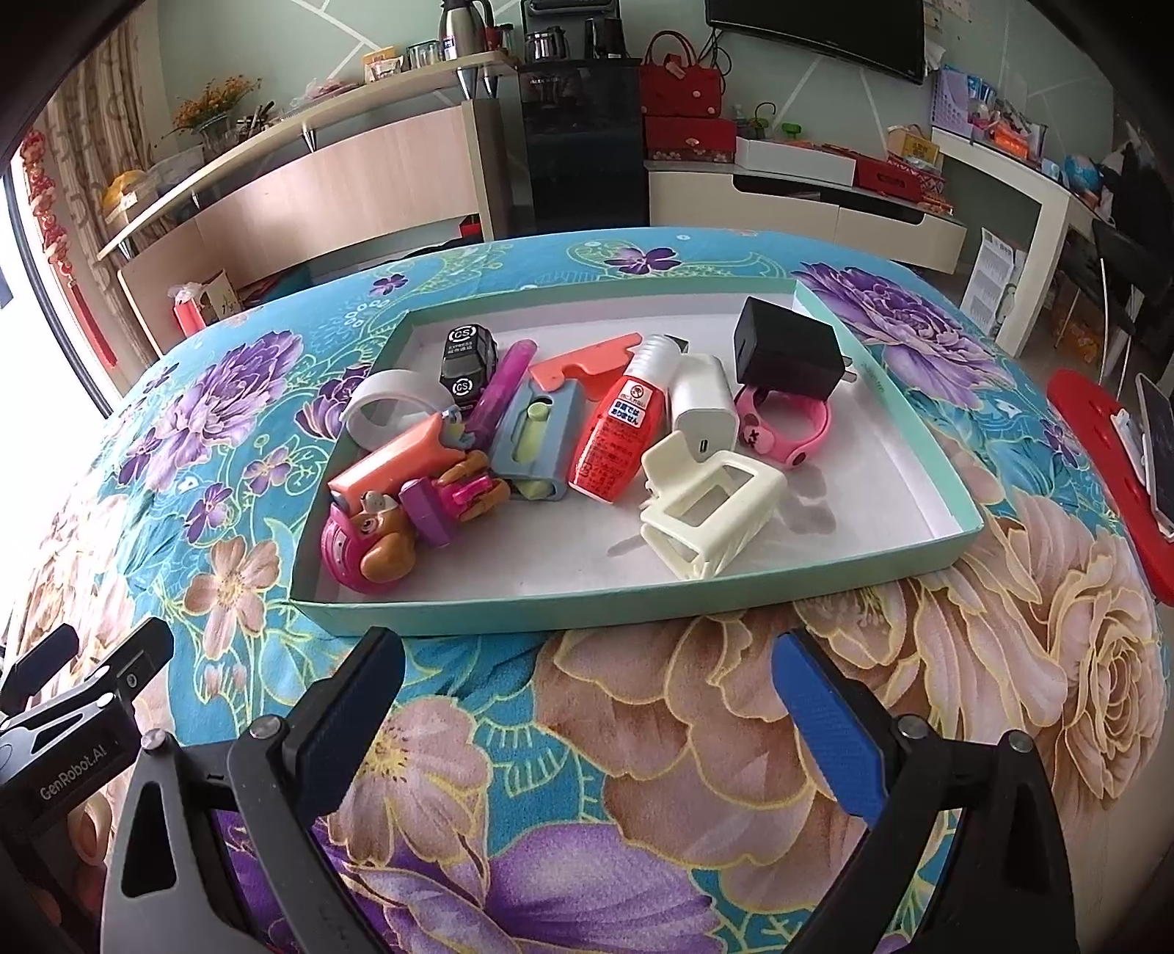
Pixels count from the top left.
Let's figure out how wide the red glue bottle is. A rough figure will do. -> 27 mm.
The pink watch @ [756, 432] is how far from the red glue bottle @ [621, 428]? A rough figure will do. -> 68 mm.
Depth reading at the red glue bottle? A rough figure will do. -> 181 mm.
Tell me how far into the scene the pink watch sits, measured from the camera. A rough figure will do. -> 200 mm.
